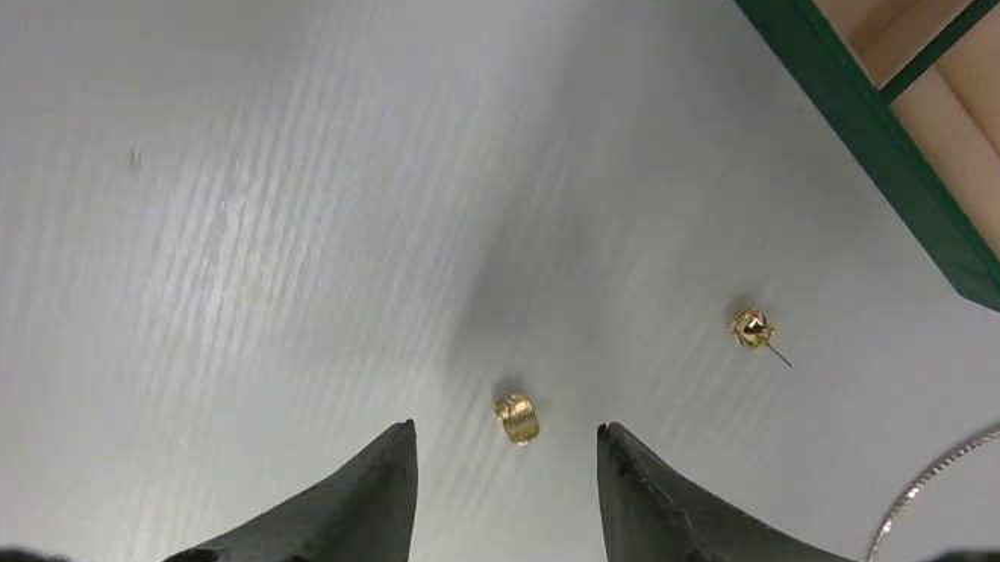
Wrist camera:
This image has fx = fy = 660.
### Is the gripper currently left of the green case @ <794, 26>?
Yes.

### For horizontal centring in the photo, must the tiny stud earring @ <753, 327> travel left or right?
Left.

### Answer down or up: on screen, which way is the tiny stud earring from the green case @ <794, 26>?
Down.

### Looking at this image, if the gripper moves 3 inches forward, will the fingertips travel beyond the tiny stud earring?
Yes.

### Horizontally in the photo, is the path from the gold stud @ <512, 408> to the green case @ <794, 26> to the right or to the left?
Right.

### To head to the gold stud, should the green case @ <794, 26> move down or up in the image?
Down.

